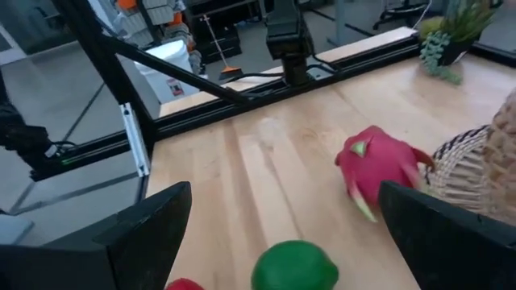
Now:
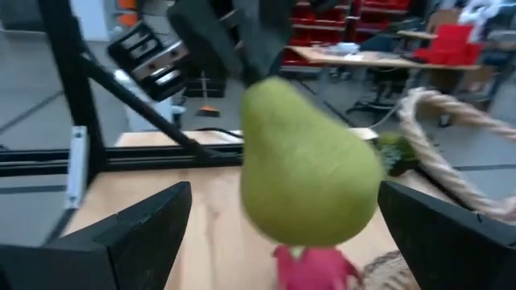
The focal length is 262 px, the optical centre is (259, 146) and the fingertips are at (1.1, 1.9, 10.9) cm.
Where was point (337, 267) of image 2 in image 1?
[404, 154]
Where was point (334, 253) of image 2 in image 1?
[398, 143]
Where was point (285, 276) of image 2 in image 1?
[352, 177]
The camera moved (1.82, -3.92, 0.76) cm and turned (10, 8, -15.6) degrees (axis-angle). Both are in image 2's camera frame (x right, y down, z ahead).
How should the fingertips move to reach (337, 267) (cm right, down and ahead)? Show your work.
Match in image 1: (404, 154)
Lens distortion: small
Corrected for the turn = (404, 154) rotated by (-10, -8, 15.6) degrees = (350, 231)
Disparity in y = 231 - 267 = -36 px
Pixels from centre = 231 - 146 = 85 px
Depth = (focal length * move down - pixels from centre * move ahead) / disparity = (262 * (-3.92) - 85 * 0.76) / (-36) = (-1027.04 - 64.6) / (-36) = -1091.64 / (-36) = 30.3 cm
Right of the camera: about 9.1 cm
Down from the camera: about 14.2 cm
From the fingertips = (right, down, depth) - fingertips = (9.1, 14.2, 30.3) - (1.1, 1.9, 10.9) = (8.0, 12.3, 19.4) cm
Between the fingers? no
